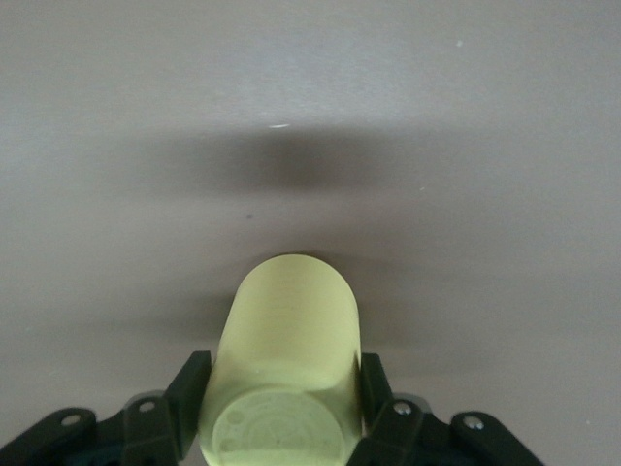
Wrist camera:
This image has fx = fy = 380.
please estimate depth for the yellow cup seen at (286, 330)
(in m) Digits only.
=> 0.132
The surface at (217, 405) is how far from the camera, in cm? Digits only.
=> 11.8
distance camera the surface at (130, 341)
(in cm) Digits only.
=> 21.5
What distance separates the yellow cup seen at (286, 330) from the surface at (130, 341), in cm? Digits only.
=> 13.0
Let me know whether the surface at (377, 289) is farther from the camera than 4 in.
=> Yes
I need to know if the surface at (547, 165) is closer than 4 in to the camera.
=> No
